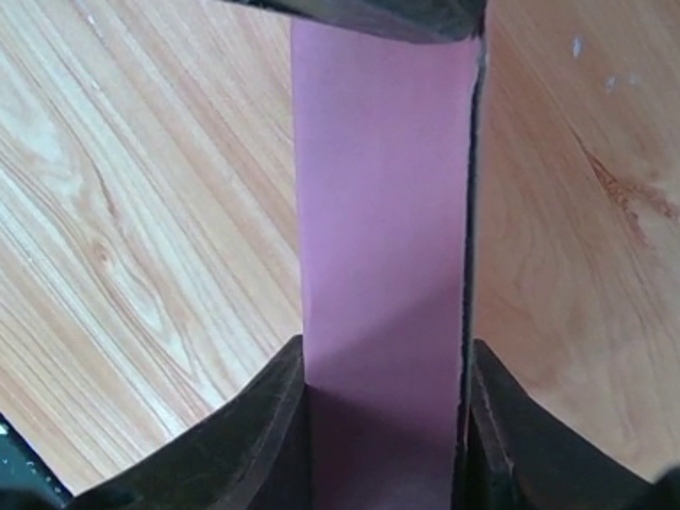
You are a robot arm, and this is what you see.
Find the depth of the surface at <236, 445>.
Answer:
roughly 90 mm
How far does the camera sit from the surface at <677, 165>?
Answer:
roughly 164 mm
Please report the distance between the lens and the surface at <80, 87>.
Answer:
roughly 202 mm
